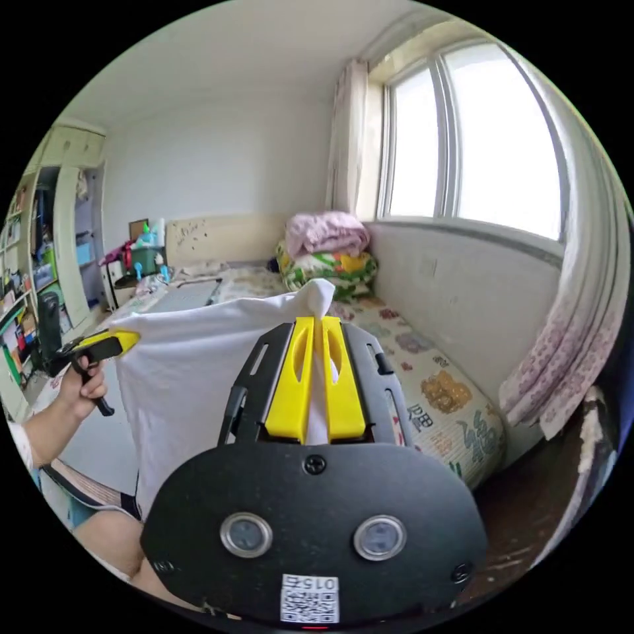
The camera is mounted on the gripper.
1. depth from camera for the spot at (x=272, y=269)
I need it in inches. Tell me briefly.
The spot at (x=272, y=269) sits 73.1 in from the camera.
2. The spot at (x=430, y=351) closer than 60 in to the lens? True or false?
True.
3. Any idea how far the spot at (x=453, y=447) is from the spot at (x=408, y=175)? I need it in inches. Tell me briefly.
Measured in 3D, the distance from the spot at (x=453, y=447) to the spot at (x=408, y=175) is 67.7 in.
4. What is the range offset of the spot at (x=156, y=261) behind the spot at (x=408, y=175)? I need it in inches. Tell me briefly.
The spot at (x=156, y=261) is farther from the camera than the spot at (x=408, y=175) by 20.9 in.
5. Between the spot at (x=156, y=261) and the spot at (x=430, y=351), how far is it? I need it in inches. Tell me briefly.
From the spot at (x=430, y=351) to the spot at (x=156, y=261) it is 105.9 in.
